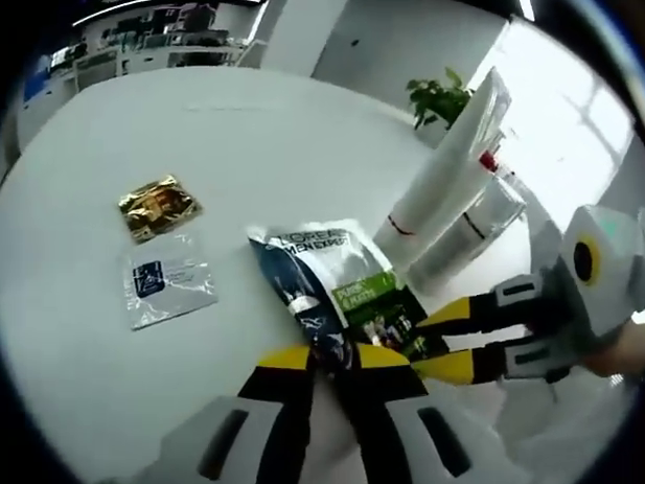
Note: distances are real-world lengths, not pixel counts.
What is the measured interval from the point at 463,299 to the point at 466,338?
0.231ft

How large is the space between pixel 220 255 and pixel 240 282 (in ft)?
0.087

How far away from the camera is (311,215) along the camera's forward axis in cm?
20.6

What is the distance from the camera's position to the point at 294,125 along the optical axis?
13.52 inches

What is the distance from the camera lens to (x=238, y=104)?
0.348 meters

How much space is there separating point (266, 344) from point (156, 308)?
74mm

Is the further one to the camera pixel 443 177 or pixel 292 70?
pixel 292 70

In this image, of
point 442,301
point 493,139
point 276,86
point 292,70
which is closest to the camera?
point 493,139

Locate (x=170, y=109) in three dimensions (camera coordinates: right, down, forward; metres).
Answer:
(-0.267, -0.231, 0.266)

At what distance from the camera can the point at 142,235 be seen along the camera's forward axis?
12.8 cm

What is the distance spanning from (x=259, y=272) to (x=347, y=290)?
2.54 inches

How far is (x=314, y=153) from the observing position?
29.6 centimetres

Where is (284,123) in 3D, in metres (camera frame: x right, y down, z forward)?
(-0.066, -0.202, 0.338)

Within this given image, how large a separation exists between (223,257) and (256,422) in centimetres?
11.8

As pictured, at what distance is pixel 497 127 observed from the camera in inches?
4.74

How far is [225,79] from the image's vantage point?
1.524ft

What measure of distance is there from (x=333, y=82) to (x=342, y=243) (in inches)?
133.66

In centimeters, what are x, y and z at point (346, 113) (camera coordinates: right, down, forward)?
(6.3, -35.7, 53.8)

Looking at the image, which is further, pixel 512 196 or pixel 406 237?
pixel 406 237

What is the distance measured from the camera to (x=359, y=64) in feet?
7.408

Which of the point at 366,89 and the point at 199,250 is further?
the point at 366,89

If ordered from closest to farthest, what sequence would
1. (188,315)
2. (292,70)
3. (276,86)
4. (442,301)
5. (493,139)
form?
(188,315) < (493,139) < (442,301) < (276,86) < (292,70)

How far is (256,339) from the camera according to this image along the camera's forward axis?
0.119 m
